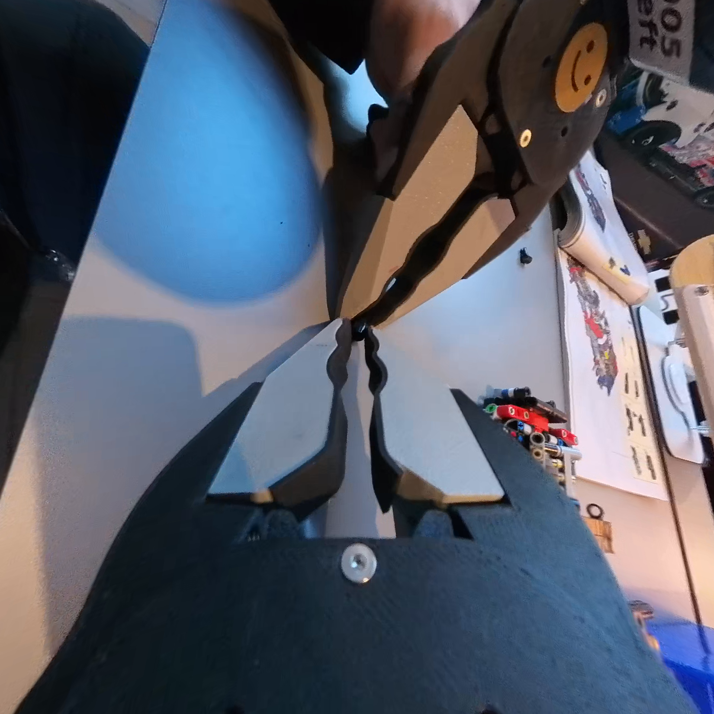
Measured from the camera, the farther of the surface at [255, 132] and the surface at [88, 566] is the surface at [255, 132].
In the comparison between the surface at [588, 475] and the surface at [144, 105], the closer to the camera is the surface at [144, 105].
The camera sees the surface at [108, 693] at a depth of 3.7 cm.
The surface at [69, 110] appears at a camera distance of 20.8 cm.
